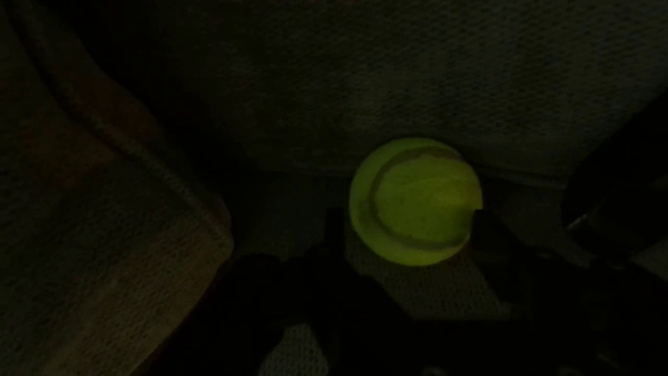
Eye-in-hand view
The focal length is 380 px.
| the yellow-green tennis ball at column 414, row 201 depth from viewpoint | 170 mm. |
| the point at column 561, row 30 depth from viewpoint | 139 mm. |
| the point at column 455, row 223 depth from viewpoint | 172 mm. |
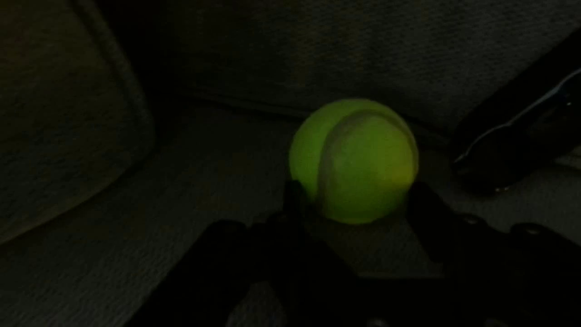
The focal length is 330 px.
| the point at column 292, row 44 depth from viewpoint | 185 mm. |
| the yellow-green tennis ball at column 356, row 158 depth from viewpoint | 146 mm. |
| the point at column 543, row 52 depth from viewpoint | 164 mm. |
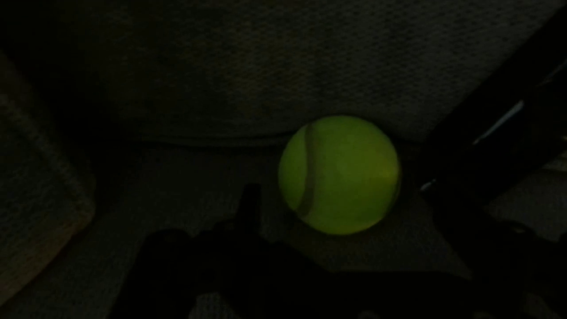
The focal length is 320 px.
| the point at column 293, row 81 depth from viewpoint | 160 mm. |
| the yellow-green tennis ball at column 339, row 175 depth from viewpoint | 145 mm. |
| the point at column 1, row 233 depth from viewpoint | 131 mm. |
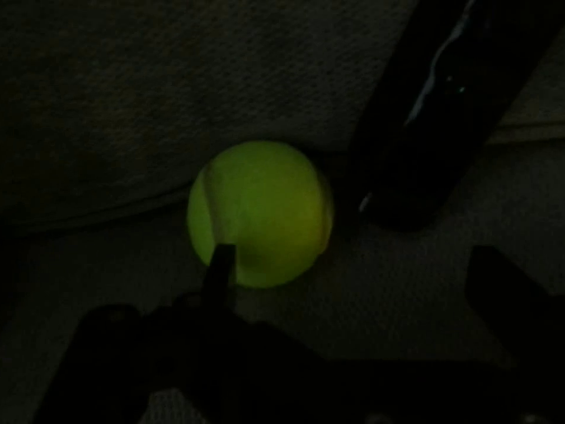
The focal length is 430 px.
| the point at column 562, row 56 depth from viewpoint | 171 mm. |
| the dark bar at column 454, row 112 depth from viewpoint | 156 mm. |
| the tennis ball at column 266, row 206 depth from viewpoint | 161 mm. |
